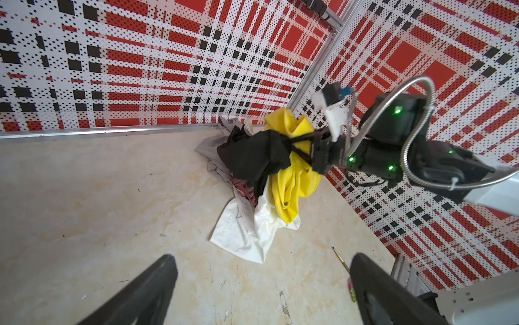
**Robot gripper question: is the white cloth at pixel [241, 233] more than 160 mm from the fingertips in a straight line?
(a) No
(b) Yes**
b

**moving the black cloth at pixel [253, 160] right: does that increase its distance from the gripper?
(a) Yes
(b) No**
b

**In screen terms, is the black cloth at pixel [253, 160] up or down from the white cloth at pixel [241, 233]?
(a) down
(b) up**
b

